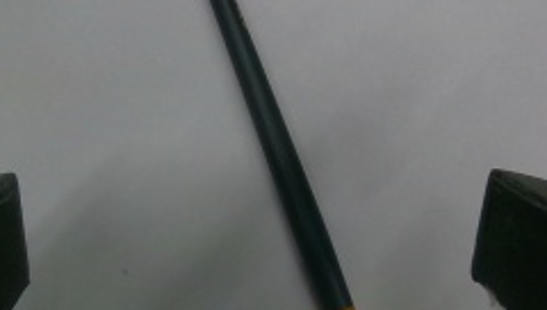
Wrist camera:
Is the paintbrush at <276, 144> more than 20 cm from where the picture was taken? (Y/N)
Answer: N
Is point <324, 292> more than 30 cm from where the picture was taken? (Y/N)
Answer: N
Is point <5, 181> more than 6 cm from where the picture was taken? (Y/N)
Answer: Y
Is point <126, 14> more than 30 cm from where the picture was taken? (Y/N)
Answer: N
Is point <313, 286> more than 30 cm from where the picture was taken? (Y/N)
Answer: N
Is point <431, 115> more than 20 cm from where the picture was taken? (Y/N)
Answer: N
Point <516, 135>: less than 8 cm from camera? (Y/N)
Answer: N
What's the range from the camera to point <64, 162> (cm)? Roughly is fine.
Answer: 12 cm
